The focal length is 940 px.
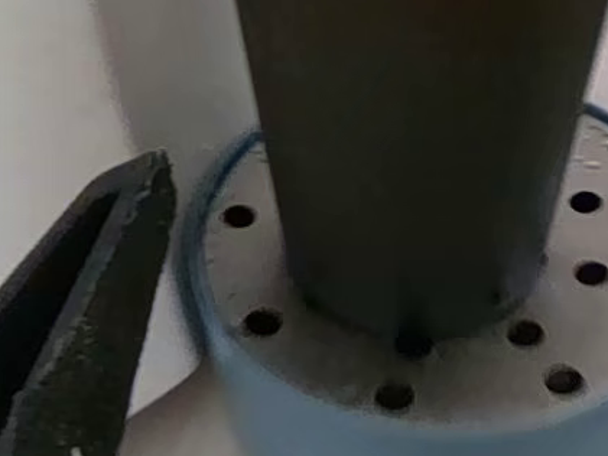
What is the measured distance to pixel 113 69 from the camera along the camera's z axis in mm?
181

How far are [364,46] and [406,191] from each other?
0.031 metres

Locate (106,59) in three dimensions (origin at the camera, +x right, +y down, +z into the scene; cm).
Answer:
(-3.6, -3.1, 17.8)

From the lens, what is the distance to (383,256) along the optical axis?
18.1 centimetres

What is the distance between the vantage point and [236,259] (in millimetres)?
215

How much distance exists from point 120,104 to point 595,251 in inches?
4.22

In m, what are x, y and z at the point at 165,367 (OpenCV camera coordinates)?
(-0.032, 0.032, 0.222)

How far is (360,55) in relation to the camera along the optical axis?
151mm

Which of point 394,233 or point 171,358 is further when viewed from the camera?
point 171,358

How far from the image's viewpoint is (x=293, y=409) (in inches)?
7.55

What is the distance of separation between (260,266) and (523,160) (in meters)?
0.070

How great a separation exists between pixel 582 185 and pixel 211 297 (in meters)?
0.093

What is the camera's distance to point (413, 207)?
0.171 meters

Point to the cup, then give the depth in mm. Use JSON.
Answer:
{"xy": [412, 25], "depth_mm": 144}

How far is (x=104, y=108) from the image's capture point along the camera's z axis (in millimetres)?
183

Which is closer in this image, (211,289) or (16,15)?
(16,15)

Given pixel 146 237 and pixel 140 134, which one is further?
pixel 140 134

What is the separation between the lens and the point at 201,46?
20.7 centimetres
